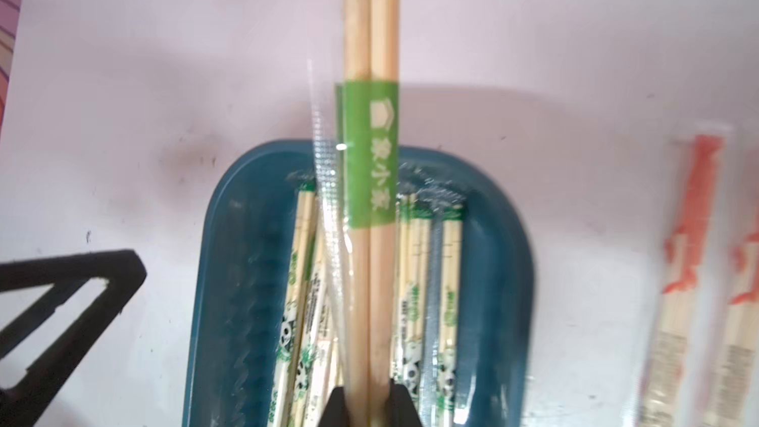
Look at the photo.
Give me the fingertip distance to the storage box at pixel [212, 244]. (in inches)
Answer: approximately 5.3 in
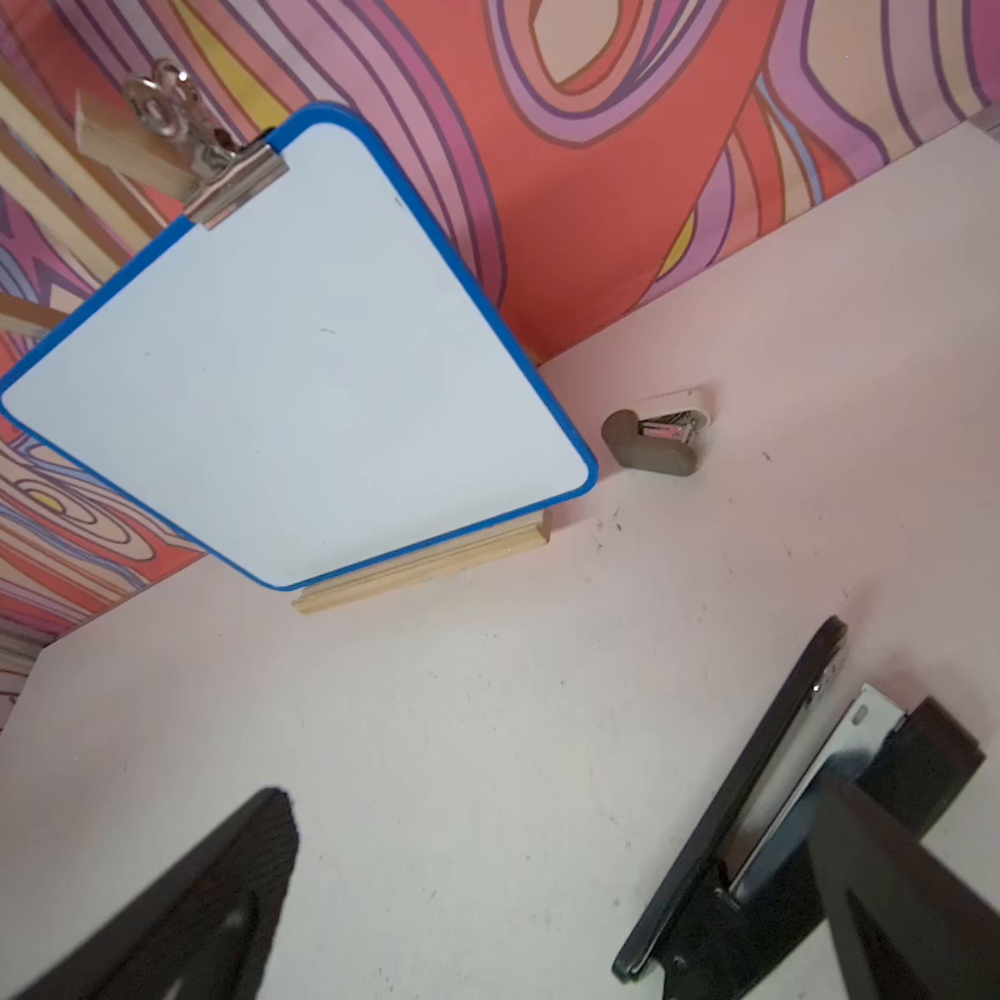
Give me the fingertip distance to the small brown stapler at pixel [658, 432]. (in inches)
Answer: approximately 11.6 in
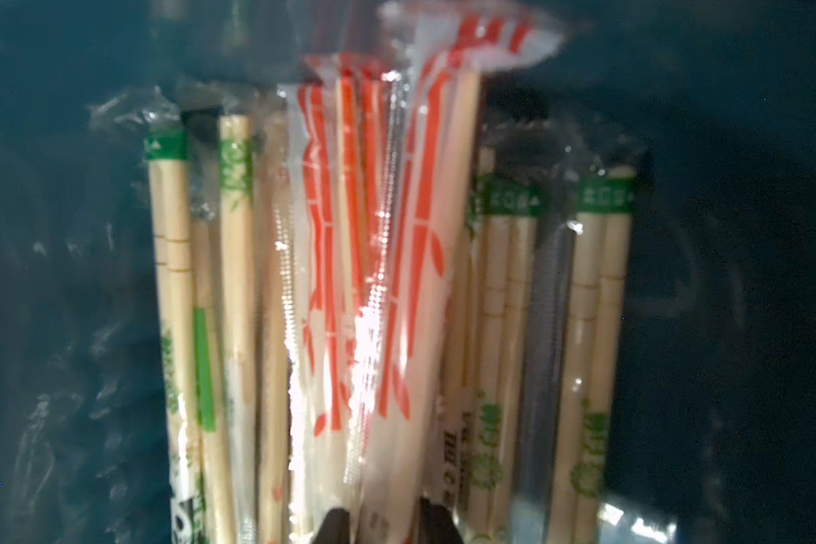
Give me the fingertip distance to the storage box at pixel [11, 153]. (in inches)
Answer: approximately 4.0 in
